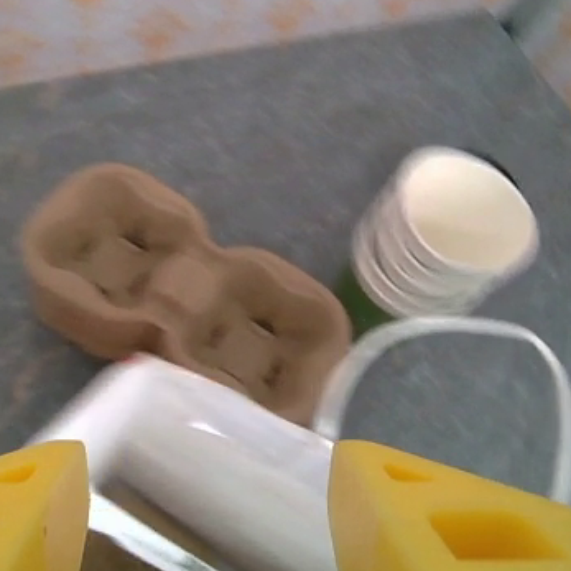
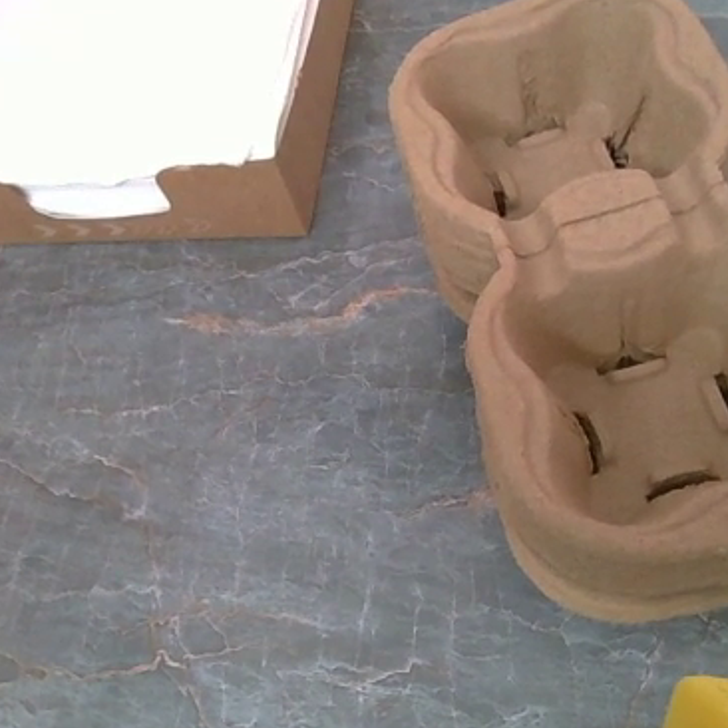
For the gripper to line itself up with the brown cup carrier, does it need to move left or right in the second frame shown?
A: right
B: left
A
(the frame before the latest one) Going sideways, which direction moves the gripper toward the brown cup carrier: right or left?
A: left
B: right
A
